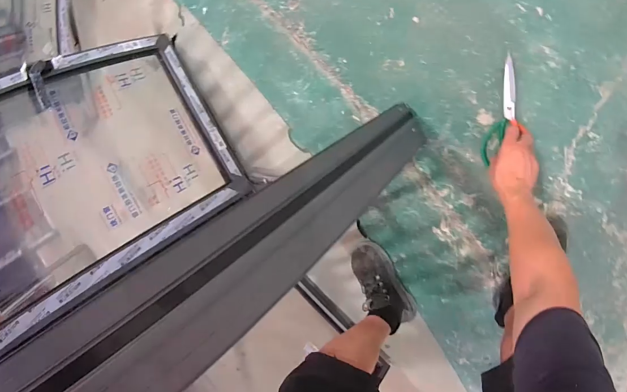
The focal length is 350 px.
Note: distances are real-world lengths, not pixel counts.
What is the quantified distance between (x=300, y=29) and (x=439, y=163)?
444 millimetres

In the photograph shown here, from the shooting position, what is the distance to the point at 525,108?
58.3 centimetres

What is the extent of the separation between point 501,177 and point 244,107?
0.695 m

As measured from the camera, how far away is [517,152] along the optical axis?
0.553 meters

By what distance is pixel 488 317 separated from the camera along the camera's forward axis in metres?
0.835

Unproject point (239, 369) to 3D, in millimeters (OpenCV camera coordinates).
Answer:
(-369, 907, 1631)

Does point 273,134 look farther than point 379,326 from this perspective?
Yes

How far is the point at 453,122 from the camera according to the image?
685mm

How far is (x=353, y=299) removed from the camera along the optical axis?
1028 mm

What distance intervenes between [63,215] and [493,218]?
279.9cm

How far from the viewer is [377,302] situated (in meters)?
0.875

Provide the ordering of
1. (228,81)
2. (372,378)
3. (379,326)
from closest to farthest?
1. (372,378)
2. (379,326)
3. (228,81)

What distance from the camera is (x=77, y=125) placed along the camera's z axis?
146.6 cm

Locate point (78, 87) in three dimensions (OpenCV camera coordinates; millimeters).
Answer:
(-1103, -524, 1321)

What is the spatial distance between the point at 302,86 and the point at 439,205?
44.2 cm

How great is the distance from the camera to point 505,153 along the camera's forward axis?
0.573m

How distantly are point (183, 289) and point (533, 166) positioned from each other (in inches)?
24.17

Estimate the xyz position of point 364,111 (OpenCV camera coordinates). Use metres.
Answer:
(0.120, -0.196, 0.791)

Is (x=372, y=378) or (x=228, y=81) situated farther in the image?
(x=228, y=81)

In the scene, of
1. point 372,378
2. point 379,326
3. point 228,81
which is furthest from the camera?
point 228,81

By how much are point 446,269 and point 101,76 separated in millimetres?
1485

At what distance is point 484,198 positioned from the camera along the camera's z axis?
714 millimetres
